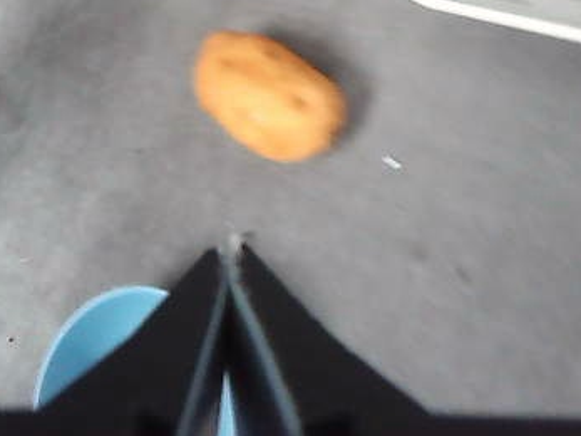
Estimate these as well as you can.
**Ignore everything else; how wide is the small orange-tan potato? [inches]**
roughly 2.3 inches

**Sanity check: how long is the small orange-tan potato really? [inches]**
roughly 3.6 inches

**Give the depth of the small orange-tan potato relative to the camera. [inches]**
roughly 15.7 inches

